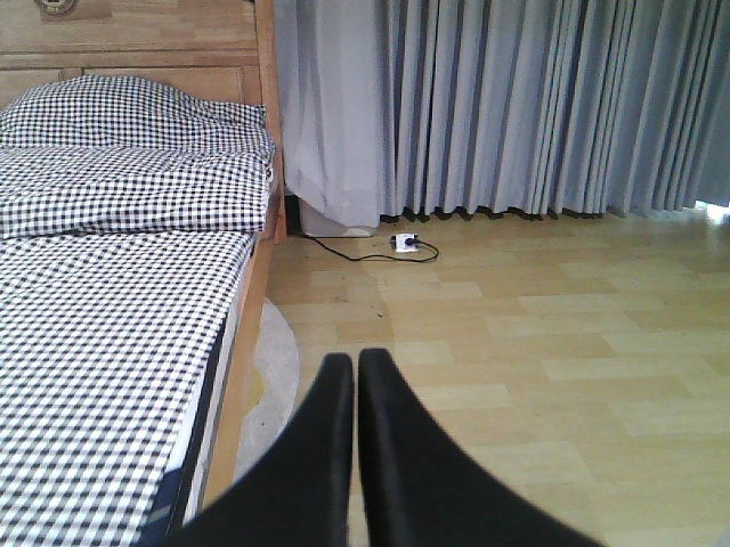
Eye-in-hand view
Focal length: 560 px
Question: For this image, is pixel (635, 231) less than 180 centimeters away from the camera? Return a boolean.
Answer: False

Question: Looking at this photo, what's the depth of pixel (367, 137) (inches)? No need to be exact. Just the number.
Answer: 93

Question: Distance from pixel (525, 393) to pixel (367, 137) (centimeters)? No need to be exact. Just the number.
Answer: 124

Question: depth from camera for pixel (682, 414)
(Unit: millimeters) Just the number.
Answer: 1500

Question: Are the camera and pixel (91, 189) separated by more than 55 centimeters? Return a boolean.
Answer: True

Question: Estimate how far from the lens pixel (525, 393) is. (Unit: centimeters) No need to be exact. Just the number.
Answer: 157

